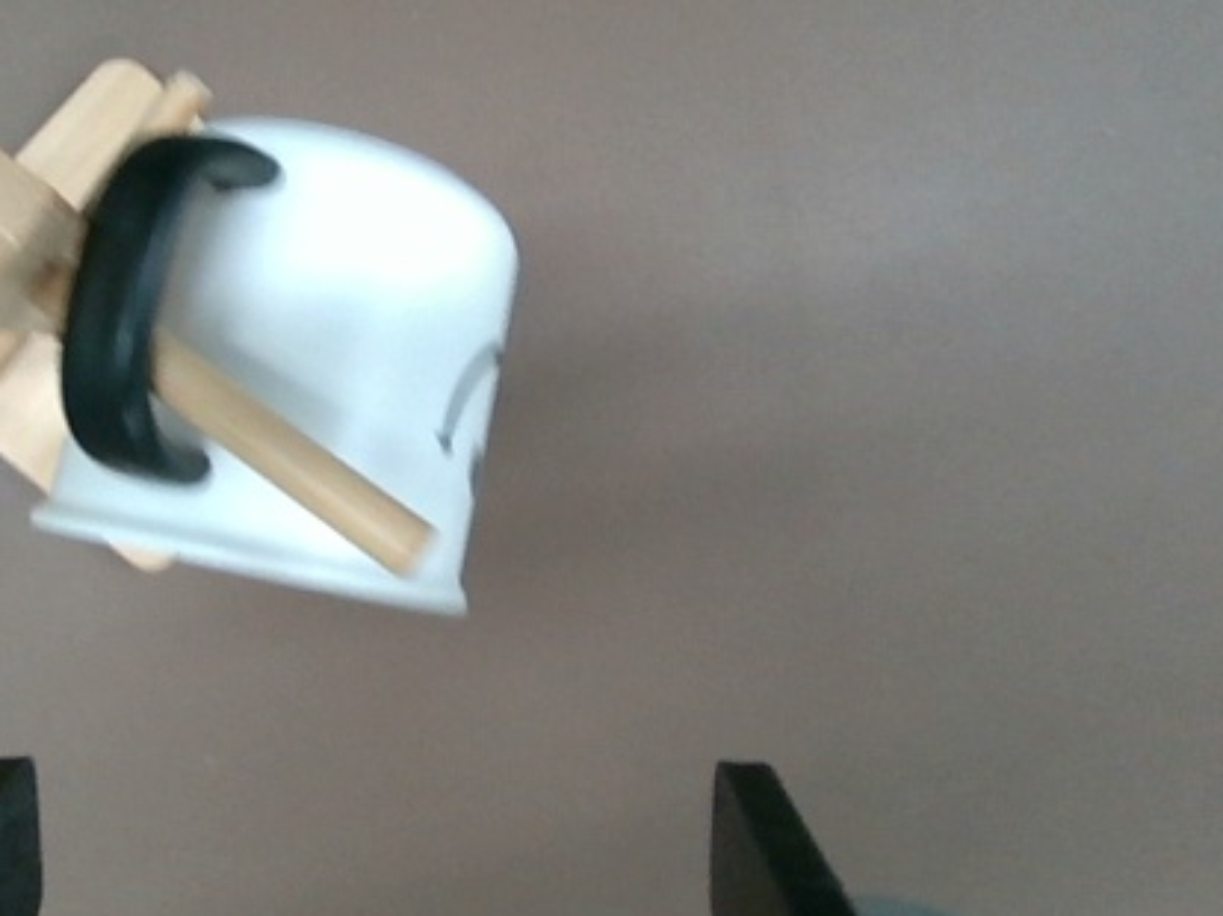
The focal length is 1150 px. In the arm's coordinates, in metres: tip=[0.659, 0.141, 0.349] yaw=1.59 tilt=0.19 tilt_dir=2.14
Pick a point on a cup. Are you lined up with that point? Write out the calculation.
Cup: pixel (338, 364)
Spot straight below the gripper: (299, 542)
Error right in the picture ≈ -0.002 m
Error up in the picture ≈ 0.067 m
Picture right, in the arm's axes = (cos(yaw), sin(yaw)) = (cos(1.59), sin(1.59)) = (-0.019, 1.000)
Picture up, in the arm's axes = (-sin(yaw), cos(yaw)) = (-1.000, -0.019)
Move = error right × picture right + error up × picture up = -0.002 × (-0.019, 1.000) + 0.067 × (-1.000, -0.019) = (-0.067, -0.003) m
Goal = tip + move = (0.659, 0.141) + (-0.067, -0.003) = (0.592, 0.138) m
Length of the move = √((-0.067)² + (-0.003)²) = 0.067 m
Lined up (within 0.02 m)? 0.067 ≥ 0.02, so no
